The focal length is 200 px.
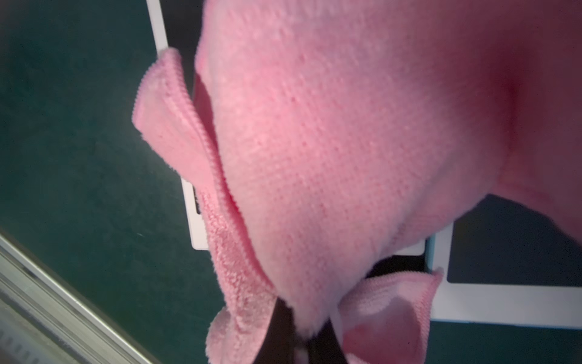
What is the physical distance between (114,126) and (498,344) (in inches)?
11.95

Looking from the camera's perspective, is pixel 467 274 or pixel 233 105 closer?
pixel 233 105

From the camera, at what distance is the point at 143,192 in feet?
0.500

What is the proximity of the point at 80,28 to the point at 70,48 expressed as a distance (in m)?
0.015

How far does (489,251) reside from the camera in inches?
4.89

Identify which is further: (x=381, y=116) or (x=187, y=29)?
(x=187, y=29)

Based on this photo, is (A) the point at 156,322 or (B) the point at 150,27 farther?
(A) the point at 156,322

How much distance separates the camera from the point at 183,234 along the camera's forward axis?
0.157 m

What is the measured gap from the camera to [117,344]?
7.89 inches

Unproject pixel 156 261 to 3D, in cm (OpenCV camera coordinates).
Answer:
(-10.8, 6.4, 16.8)

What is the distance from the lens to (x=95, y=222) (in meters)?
0.167

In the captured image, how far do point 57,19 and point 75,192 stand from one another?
111 millimetres

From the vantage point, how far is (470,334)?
0.469 ft

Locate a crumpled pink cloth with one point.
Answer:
[314,141]

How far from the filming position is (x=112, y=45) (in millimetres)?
128

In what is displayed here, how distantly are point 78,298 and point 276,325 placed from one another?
23.9cm

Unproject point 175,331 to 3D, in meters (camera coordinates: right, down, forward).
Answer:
(-0.102, 0.129, 0.184)

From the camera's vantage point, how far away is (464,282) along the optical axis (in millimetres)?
130
